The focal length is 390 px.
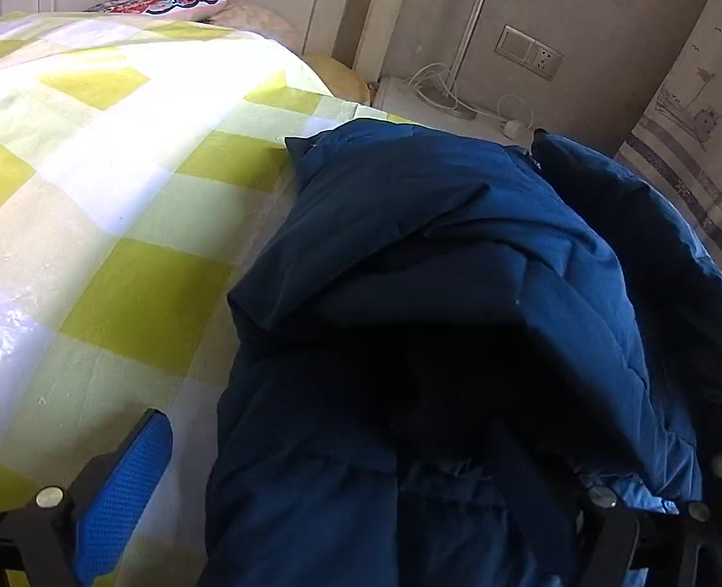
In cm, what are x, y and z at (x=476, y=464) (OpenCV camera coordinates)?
(3.6, 5.2, 10.9)

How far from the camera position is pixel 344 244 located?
0.11 meters

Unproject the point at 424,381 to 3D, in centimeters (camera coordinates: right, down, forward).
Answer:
(1.8, 2.5, 10.8)

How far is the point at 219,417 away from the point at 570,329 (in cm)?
10.3

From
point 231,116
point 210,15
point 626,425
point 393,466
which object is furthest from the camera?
point 210,15

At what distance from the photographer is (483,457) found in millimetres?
105

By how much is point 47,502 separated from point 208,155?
195 millimetres

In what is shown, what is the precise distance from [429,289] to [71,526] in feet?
0.32

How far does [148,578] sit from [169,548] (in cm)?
1.2

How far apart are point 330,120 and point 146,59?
5.51 inches

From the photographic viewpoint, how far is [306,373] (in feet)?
0.39

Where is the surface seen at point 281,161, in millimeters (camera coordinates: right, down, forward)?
(-45, -77, 217)

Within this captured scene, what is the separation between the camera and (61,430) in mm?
93

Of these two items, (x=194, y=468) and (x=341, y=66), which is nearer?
(x=194, y=468)

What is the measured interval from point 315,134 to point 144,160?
0.12 m

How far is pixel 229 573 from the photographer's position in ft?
0.25

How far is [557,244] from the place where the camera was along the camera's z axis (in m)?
0.10

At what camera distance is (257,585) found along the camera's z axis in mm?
75

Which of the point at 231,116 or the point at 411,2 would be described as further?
the point at 411,2

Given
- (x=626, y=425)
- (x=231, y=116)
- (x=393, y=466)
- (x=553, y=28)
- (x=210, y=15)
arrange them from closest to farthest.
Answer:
(x=626, y=425)
(x=393, y=466)
(x=231, y=116)
(x=210, y=15)
(x=553, y=28)

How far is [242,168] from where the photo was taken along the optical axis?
0.669 ft

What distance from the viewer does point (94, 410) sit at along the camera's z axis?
101 millimetres

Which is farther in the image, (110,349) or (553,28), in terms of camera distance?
(553,28)
